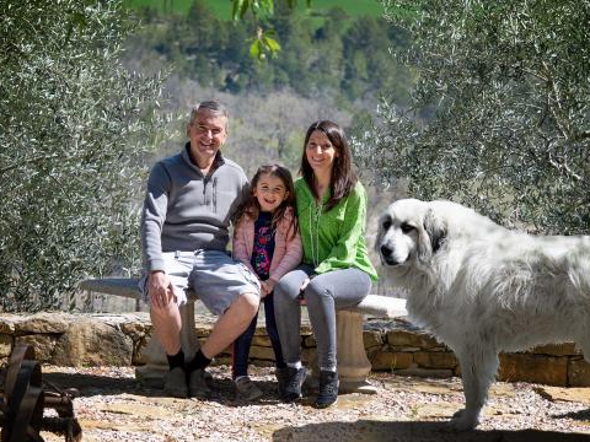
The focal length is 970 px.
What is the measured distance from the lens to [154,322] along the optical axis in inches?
219

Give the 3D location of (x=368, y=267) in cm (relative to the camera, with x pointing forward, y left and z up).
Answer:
(574, -43, -27)

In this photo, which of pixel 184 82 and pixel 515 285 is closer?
pixel 515 285

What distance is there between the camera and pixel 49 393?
4041 millimetres

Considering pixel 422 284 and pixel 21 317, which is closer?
pixel 422 284

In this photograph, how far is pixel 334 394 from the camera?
218 inches

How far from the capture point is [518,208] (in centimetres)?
849

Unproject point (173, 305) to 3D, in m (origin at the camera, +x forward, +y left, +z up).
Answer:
(5.53, 0.69, -0.48)

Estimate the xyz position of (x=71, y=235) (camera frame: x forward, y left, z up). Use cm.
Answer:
(903, 206, -13)

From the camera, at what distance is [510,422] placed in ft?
17.4

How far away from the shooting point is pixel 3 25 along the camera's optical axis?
716 centimetres

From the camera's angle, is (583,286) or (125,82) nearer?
(583,286)

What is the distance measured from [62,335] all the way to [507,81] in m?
4.09

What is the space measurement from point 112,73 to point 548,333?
5.93 metres

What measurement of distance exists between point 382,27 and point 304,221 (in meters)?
35.5

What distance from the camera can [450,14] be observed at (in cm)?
818

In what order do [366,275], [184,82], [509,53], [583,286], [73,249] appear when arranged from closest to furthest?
1. [583,286]
2. [366,275]
3. [509,53]
4. [73,249]
5. [184,82]

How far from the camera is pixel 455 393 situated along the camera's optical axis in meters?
6.15

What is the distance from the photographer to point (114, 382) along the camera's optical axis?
6.15 metres

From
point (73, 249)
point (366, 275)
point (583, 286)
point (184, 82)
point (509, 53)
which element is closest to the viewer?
point (583, 286)

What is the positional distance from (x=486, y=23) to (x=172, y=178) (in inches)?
126

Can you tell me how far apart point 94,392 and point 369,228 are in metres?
14.9

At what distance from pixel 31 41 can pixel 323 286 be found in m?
3.49
